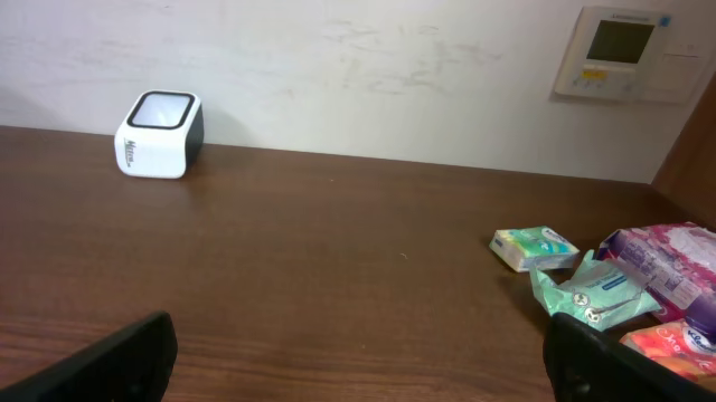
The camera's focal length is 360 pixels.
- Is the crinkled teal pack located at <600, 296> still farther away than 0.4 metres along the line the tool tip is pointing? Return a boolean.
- false
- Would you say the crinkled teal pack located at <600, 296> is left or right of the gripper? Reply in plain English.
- Right, that's it.
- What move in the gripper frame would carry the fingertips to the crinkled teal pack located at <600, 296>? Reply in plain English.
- It's 0.211 metres right, 0.134 metres down and 0.177 metres forward in the gripper's frame.
